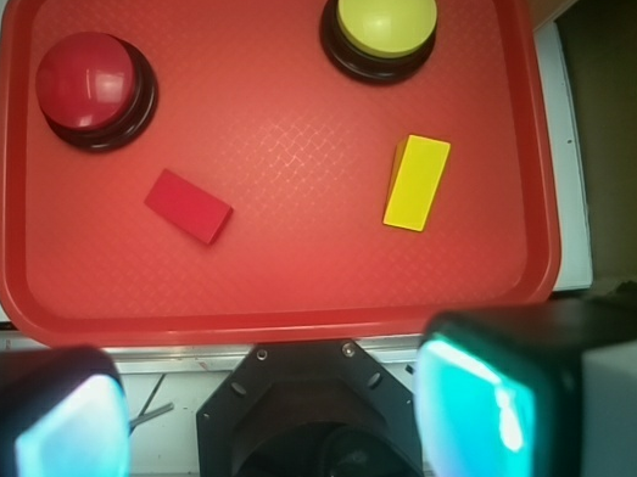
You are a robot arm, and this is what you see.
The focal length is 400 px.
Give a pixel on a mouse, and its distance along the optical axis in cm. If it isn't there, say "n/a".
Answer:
n/a
Give a pixel on a red wedge, and its distance along the optical axis in cm. If it isn't there, say "n/a".
Answer:
(188, 206), 30.3 cm
